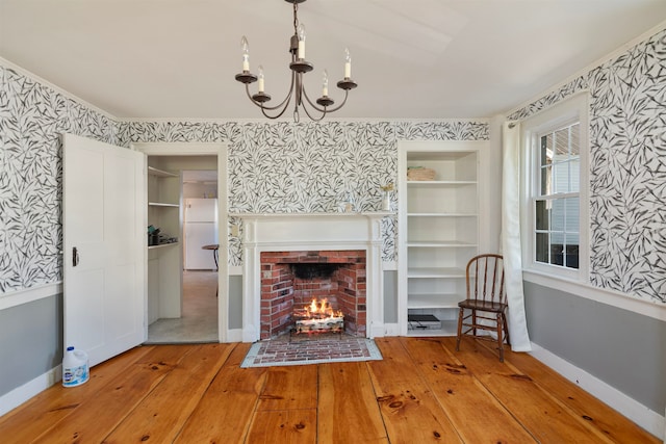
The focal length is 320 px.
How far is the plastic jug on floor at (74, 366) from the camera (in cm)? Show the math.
Edges: (71, 345), (71, 387)
Real span ≈ 33.2 cm
Apparent span = 387 - 345 = 42 px
Depth = focal length × real span / apparent span = 320 × 33.2 / 42 = 253.0 cm
